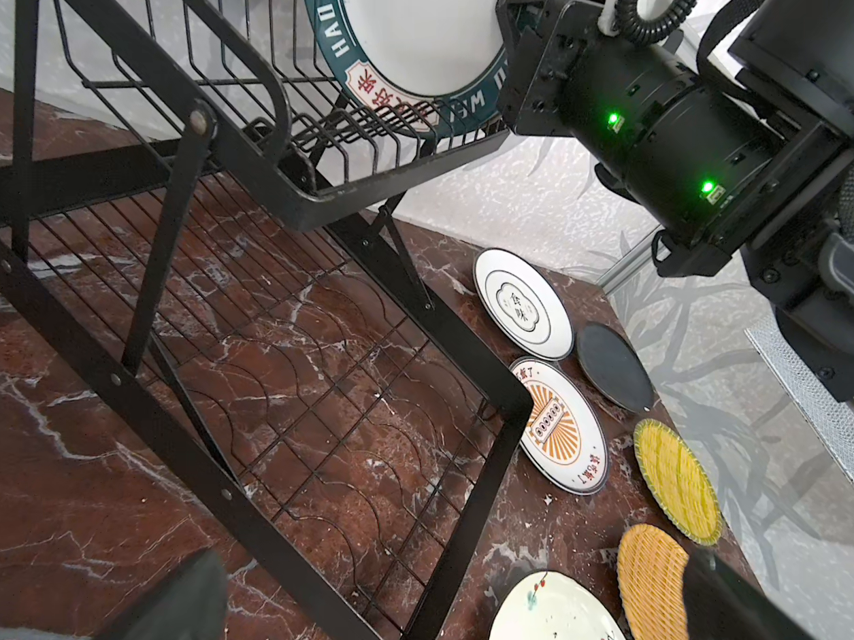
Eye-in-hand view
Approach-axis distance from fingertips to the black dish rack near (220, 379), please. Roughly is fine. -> Approximately 25 centimetres
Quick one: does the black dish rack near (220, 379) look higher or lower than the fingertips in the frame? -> Higher
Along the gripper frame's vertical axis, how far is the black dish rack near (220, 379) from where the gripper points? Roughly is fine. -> Down 13 centimetres
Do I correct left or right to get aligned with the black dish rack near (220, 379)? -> Left
